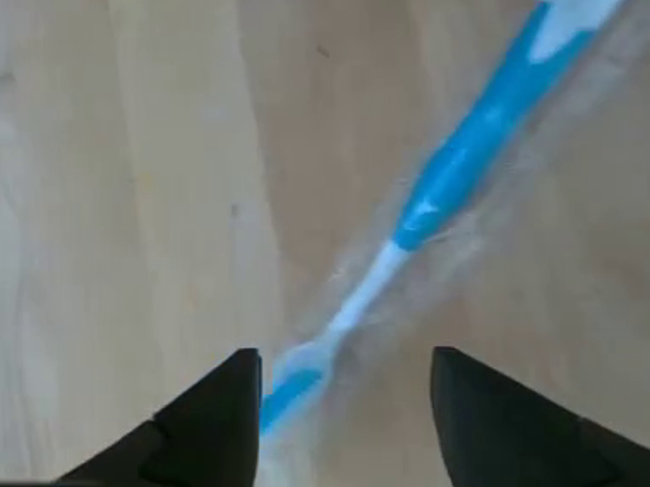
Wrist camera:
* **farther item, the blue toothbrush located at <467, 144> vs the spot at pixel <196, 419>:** the blue toothbrush located at <467, 144>
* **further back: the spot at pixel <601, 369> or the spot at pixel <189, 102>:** the spot at pixel <189, 102>
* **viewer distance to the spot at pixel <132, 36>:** 171 millimeters
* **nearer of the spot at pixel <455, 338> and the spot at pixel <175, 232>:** the spot at pixel <455, 338>
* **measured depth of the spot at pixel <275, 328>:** 153 millimeters
